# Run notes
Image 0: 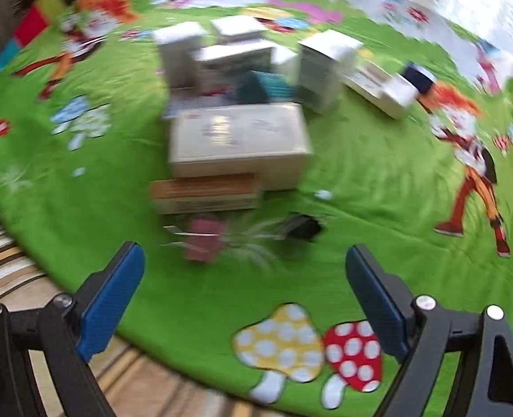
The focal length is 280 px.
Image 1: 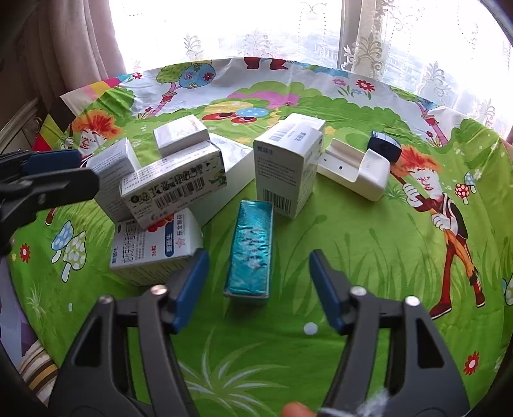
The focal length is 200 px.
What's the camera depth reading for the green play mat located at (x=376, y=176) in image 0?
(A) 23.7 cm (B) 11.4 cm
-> (A) 23.7 cm
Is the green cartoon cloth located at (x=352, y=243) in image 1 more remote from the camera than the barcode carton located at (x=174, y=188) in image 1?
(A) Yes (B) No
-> (A) Yes
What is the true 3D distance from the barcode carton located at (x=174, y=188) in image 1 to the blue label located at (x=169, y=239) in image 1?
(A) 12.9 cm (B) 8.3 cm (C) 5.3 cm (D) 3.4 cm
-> (D) 3.4 cm
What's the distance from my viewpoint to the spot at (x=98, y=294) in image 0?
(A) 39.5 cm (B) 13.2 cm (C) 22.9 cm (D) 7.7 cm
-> (D) 7.7 cm
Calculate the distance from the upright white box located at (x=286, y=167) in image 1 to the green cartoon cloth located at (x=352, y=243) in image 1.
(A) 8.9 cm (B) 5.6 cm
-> (A) 8.9 cm
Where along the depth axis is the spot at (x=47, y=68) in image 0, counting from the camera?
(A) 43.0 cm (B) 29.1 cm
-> (B) 29.1 cm
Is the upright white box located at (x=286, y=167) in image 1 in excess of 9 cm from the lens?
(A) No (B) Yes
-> (B) Yes
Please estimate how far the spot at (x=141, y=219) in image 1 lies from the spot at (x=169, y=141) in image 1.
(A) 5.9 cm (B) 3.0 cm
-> (A) 5.9 cm
